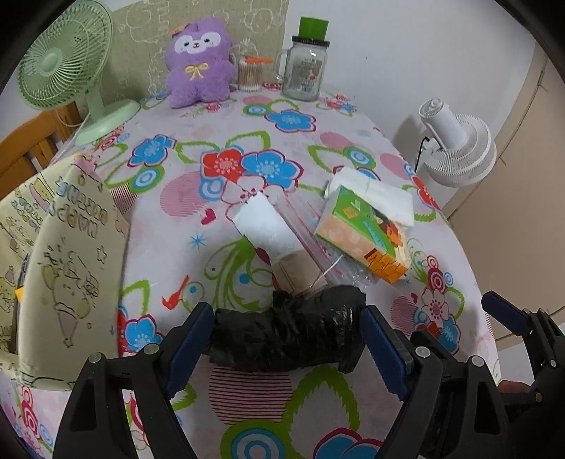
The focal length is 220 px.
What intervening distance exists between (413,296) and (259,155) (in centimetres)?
23.0

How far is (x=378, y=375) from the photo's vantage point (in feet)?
0.443

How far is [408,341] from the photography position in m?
0.077

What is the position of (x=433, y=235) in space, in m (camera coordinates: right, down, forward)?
(0.179, -0.014, 0.218)

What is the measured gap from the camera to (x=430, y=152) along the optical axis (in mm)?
511

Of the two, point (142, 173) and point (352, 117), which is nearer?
point (142, 173)

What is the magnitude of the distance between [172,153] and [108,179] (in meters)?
0.098

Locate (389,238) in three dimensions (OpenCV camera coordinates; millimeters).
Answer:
(76, -6, 146)

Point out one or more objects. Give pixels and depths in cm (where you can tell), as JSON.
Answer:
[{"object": "glass mug jar", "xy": [304, 71]}, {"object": "green-and-orange tissue pack", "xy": [367, 233], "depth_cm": 13.6}, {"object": "black crinkly plastic roll", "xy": [288, 335], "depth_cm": 11.6}, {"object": "white fan", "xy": [456, 145], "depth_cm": 43.9}, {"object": "clear zip bag", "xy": [311, 244]}, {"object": "cotton swab jar", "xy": [251, 74], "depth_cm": 34.2}]

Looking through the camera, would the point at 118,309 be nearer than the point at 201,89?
Yes

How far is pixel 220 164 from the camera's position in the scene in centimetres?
23.1

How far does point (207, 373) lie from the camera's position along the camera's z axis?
125mm

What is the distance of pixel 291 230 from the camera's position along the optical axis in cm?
17.6

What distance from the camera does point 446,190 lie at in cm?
92.7

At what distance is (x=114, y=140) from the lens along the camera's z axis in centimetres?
25.7

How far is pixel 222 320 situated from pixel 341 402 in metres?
0.104

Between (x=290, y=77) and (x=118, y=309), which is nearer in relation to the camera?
(x=118, y=309)

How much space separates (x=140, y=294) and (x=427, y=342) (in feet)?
0.674
